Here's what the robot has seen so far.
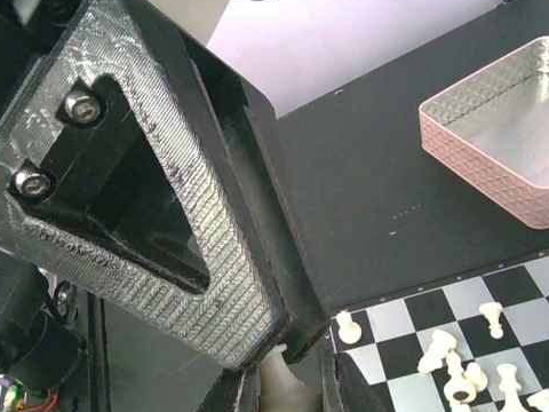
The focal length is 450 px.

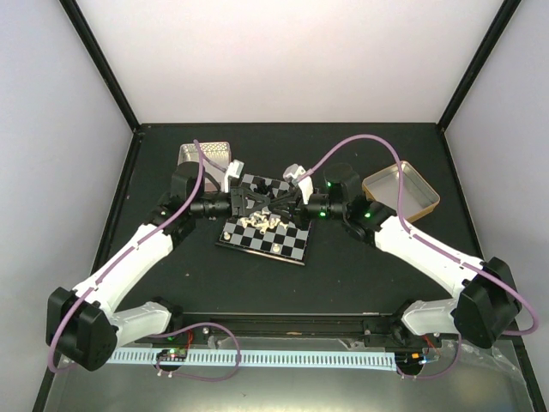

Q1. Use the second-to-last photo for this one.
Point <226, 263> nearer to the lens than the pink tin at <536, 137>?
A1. Yes.

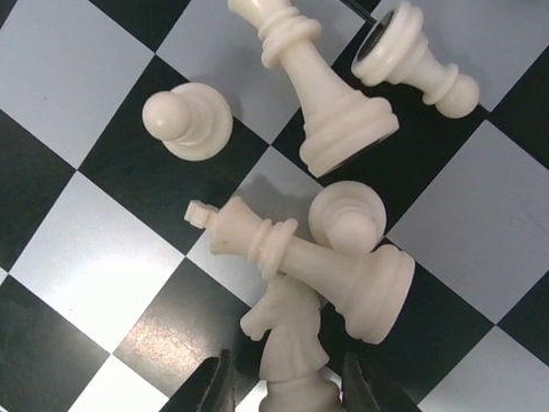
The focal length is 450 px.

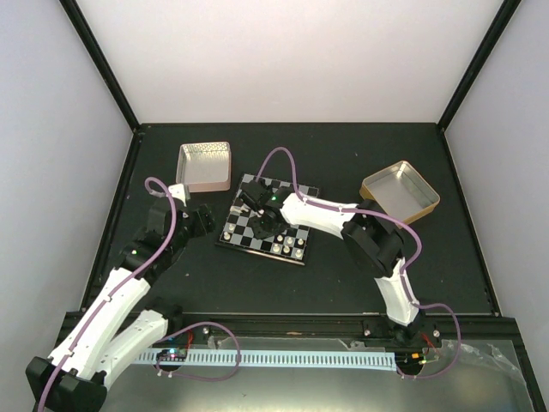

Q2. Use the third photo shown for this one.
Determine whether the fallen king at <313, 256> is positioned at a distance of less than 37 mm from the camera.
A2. No.

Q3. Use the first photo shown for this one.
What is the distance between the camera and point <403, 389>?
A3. 310 mm.

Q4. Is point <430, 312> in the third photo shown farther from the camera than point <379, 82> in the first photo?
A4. No.

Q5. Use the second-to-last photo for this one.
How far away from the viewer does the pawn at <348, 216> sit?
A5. 76 mm.

